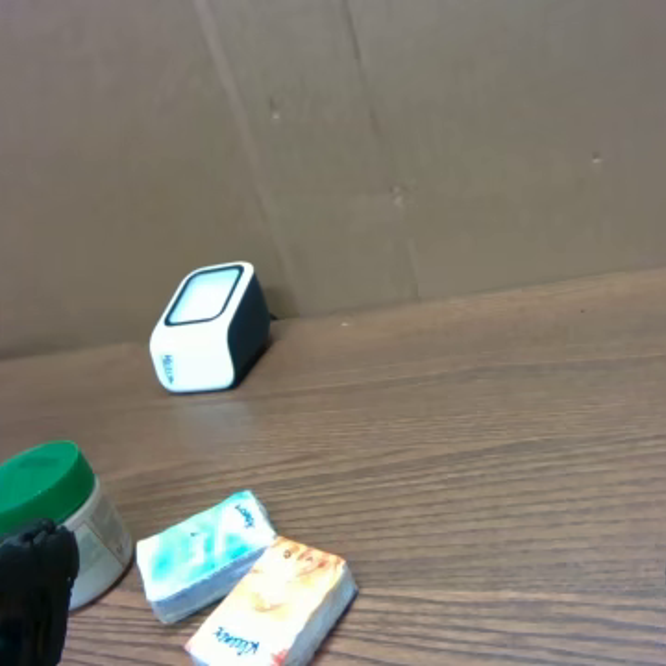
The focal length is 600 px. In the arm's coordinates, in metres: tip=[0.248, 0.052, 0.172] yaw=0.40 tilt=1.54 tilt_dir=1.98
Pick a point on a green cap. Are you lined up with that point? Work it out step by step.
Green cap: at (37, 487)
Where the gripper would land, going straight down: below the image
Offset right in the image ≈ -0.234 m
Offset up in the image ≈ 0.193 m
Image right, in the arm's axes = (cos(yaw), sin(yaw)) = (cos(0.40), sin(0.40)) = (0.921, 0.389)
Image up, in the arm's axes = (-sin(yaw), cos(yaw)) = (-0.389, 0.921)
Move = offset right × image right + offset up × image up = -0.234 × (0.921, 0.389) + 0.193 × (-0.389, 0.921) = (-0.291, 0.087) m
New position = tip + move = (0.248, 0.052) + (-0.291, 0.087) = (-0.043, 0.139) m
Length of the move = √((-0.291)² + 0.087²) = 0.304 m
Lined up (within 0.02 m)? 0.304 ≥ 0.02, so no
